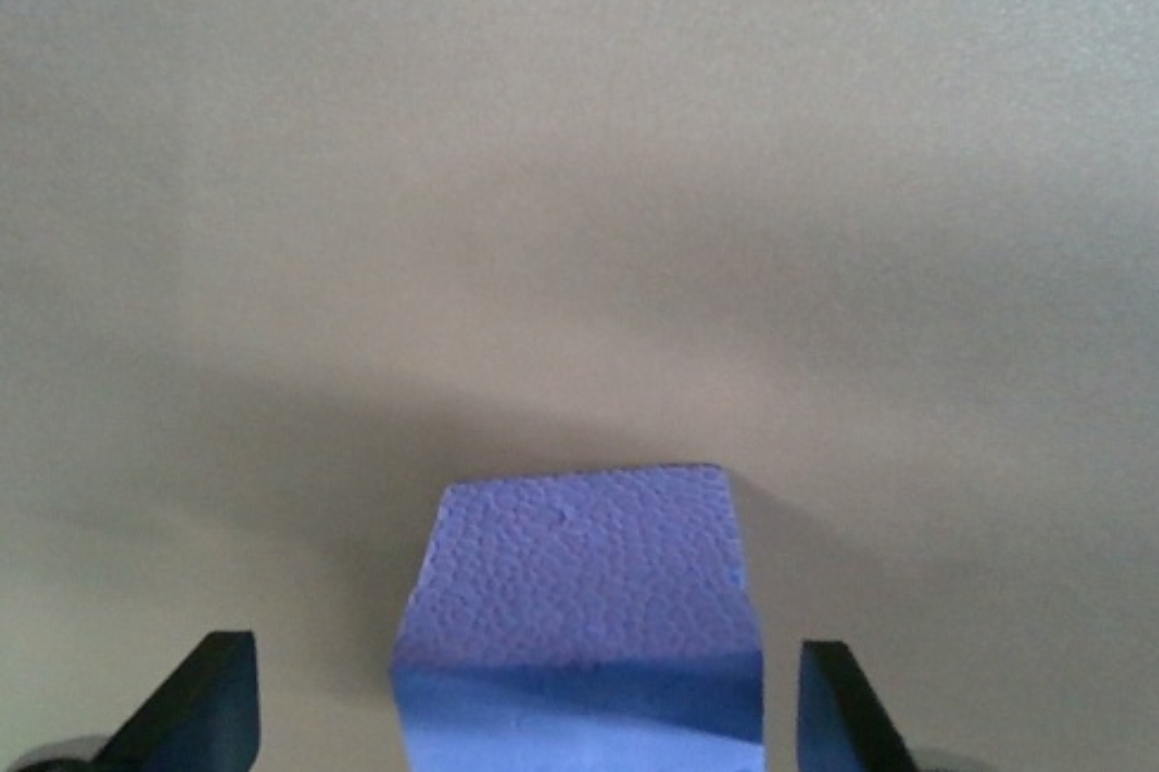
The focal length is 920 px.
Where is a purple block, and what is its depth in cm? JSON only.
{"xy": [575, 671], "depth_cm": 14.3}
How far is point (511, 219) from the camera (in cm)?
17.6
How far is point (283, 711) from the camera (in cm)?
22.4
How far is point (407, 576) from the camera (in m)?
0.21
